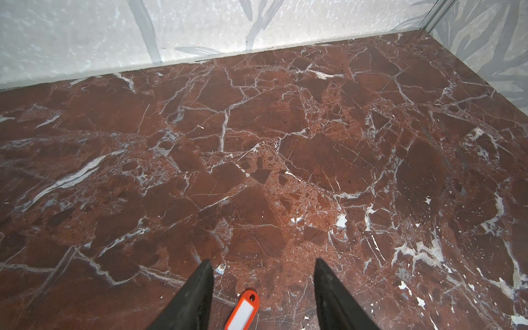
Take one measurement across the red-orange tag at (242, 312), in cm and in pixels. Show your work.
Actual size ≈ 2.2 cm
Endpoints: (234, 308), (253, 318)
Size in the image = √((253 - 234)² + (318 - 308)²) = 21 px
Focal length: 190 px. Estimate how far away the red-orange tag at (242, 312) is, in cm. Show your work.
Depth = focal length × actual size / size in the image = 190 × 2.2 / 21 = 19.9 cm
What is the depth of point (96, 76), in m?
0.33
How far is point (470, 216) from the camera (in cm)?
29.3
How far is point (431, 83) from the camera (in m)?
0.44
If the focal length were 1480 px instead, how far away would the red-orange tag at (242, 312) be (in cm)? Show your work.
Depth = focal length × actual size / size in the image = 1480 × 2.2 / 21 = 155.0 cm
